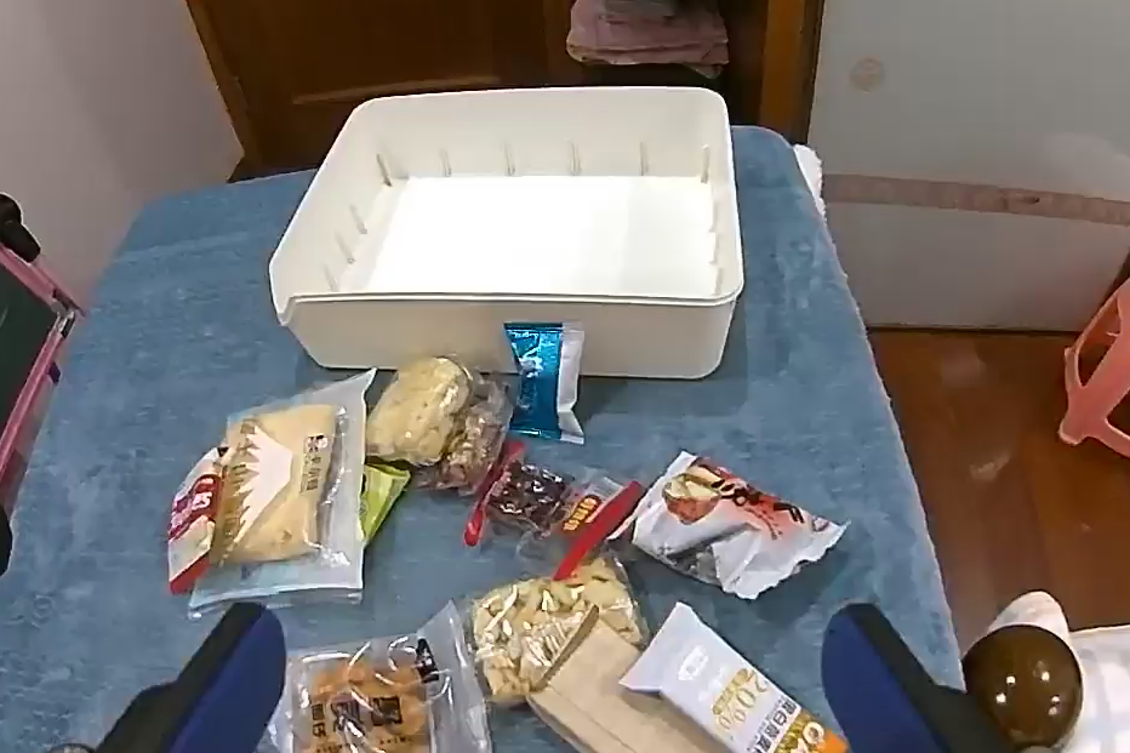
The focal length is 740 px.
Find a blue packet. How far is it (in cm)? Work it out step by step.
Pixel: (546, 377)
Opposite edges: (543, 324), (543, 439)
Size in pixels = 439 - 324 = 115 px
Actual size ~ 7.5 cm
Depth = focal length * actual size / size in pixels = 740 * 7.5 / 115 = 48.3 cm
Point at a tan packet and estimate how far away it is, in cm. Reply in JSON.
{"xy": [637, 741], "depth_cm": 33.4}
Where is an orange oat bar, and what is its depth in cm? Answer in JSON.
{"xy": [746, 711], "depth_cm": 33.0}
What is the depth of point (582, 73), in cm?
125.2
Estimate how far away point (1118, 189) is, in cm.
99.3
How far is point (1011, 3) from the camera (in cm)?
77.8
